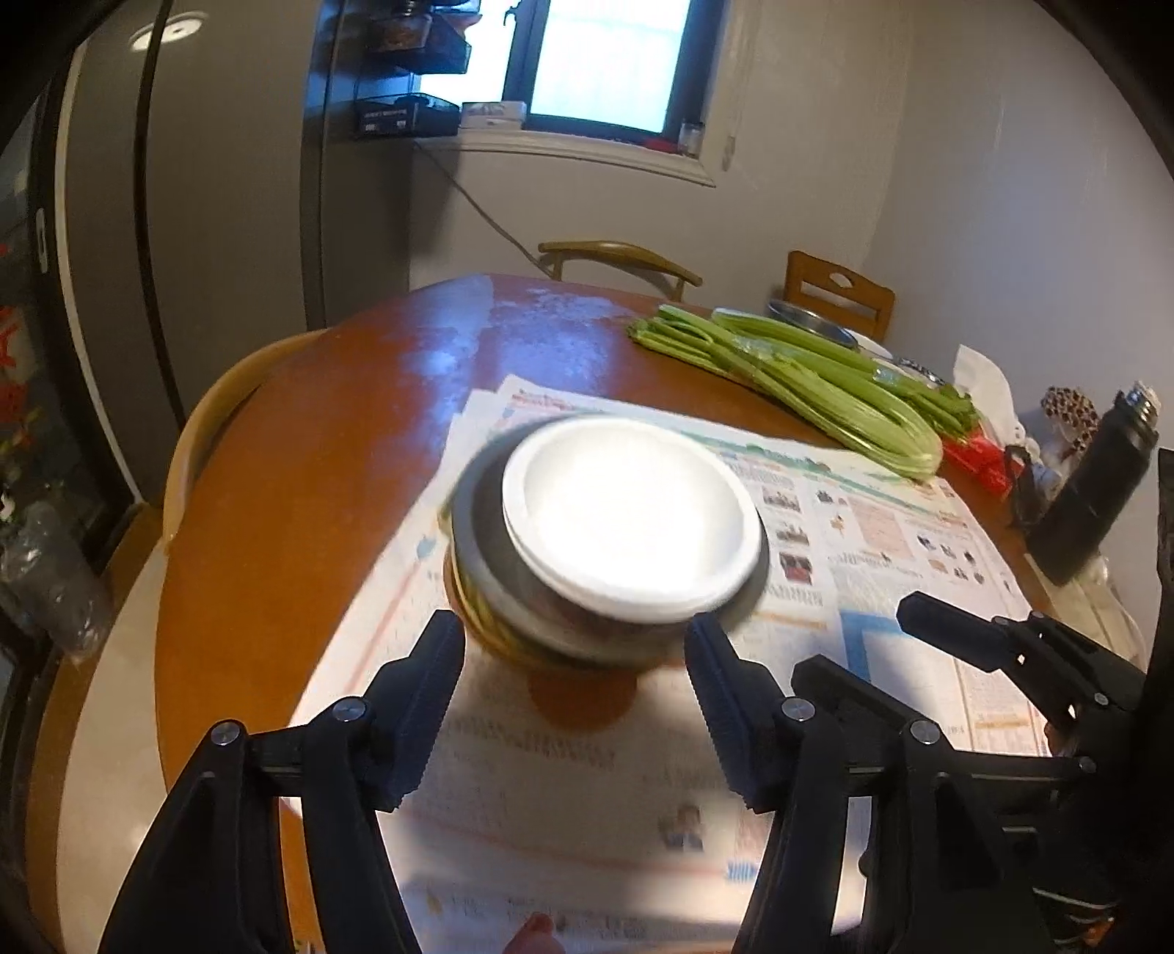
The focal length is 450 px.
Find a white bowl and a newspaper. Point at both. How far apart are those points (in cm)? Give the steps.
White bowl: pixel (633, 521), depth ≈ 20.9 cm
Newspaper: pixel (621, 833), depth ≈ 15.3 cm
Difference across the image ≈ 13.1 cm
Depth difference = 20.9 - 15.3 = 5.6 cm
Straight-line distance = sqrt(difference across the image^2 + depth difference^2) = sqrt(13.1^2 + 5.6^2) = 14.2 cm
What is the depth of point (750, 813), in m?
0.162
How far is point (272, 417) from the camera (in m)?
0.321
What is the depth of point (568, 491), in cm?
20.5
